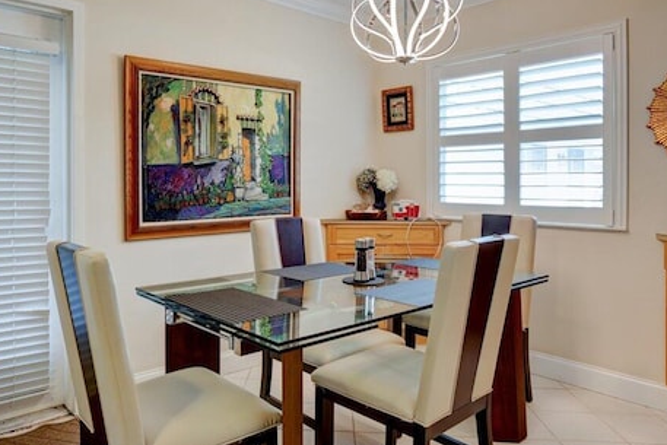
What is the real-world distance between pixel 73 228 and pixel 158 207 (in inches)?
19.2

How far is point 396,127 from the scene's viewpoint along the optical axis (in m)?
4.13

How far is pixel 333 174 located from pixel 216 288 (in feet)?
6.45

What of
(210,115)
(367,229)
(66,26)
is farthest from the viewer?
(367,229)

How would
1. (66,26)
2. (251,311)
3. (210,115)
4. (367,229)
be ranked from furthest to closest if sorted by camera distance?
(367,229), (210,115), (66,26), (251,311)

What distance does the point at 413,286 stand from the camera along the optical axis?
2.30 meters

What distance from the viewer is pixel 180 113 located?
2990 millimetres

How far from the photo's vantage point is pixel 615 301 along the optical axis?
3201mm

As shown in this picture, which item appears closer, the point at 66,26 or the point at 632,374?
the point at 66,26

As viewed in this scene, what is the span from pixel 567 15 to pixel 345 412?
8.72ft

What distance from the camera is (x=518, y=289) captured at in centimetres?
236

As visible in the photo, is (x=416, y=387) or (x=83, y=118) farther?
(x=83, y=118)

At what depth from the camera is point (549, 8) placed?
3334mm

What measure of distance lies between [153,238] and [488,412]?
1926 millimetres

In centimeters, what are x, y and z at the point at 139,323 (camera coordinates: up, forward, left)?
(-57, 294, 111)

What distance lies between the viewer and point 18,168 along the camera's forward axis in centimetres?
248

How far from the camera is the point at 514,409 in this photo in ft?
8.41

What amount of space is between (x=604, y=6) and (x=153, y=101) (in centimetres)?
264

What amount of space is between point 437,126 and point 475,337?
232 cm

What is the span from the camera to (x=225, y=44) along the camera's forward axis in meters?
3.22

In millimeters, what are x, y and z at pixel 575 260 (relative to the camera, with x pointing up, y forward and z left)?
(-220, 3332, -1437)

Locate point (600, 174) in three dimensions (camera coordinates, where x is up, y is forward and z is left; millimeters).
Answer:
(286, 3212, -1535)
